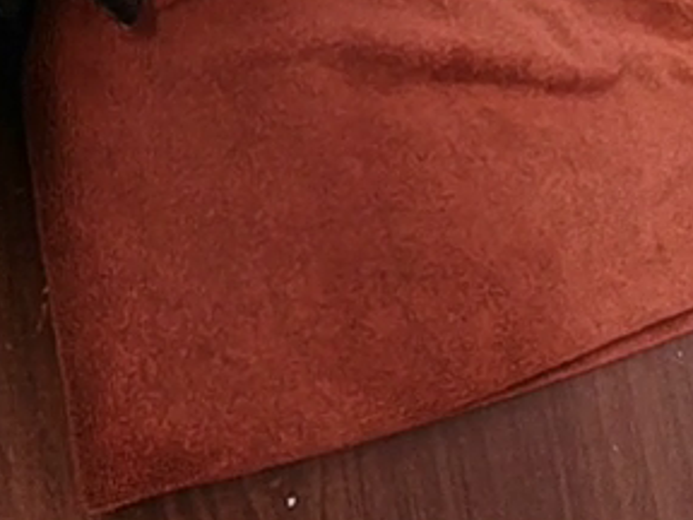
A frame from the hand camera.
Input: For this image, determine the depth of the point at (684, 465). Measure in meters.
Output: About 0.277 m
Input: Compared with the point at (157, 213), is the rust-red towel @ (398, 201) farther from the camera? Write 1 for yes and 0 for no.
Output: 1
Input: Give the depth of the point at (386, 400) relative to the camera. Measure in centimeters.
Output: About 20.8 cm
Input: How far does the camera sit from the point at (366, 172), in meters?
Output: About 0.230 m
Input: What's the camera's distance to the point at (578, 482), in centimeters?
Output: About 25.3 cm
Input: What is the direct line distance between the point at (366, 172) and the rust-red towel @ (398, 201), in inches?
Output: About 0.5 in
